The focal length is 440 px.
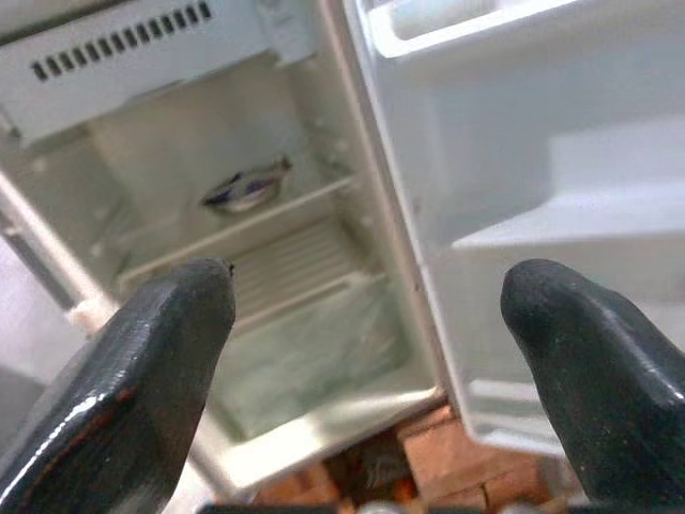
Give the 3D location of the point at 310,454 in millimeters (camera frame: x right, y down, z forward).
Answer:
(-62, 358, 782)

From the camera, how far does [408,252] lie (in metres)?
0.529

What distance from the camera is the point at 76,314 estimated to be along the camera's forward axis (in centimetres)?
54.6

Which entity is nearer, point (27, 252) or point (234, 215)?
point (27, 252)

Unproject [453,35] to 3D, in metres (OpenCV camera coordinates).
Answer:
(0.088, -0.180, 0.351)

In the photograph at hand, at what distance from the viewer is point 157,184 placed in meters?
0.846

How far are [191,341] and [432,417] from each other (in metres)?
0.809

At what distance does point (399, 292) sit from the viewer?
0.740 m

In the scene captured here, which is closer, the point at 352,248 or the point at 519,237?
the point at 519,237

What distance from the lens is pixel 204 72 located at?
1.819 ft

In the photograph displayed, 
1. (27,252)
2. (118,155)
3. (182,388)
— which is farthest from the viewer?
(118,155)

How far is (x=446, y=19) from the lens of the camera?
0.358 m

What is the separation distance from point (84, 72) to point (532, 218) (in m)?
0.549

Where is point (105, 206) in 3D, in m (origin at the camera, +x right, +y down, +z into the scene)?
(-0.393, -0.083, 0.706)

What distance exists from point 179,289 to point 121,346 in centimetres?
1.6

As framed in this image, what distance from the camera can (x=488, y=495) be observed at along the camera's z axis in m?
0.762

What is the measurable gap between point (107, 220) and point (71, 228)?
0.397 ft

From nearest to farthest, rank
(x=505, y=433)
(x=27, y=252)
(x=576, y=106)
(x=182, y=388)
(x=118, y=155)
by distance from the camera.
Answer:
(x=182, y=388), (x=576, y=106), (x=27, y=252), (x=505, y=433), (x=118, y=155)

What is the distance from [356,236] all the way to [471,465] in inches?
17.73

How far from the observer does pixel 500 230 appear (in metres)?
0.469

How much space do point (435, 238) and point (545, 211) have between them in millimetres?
121

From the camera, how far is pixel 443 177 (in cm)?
49.1
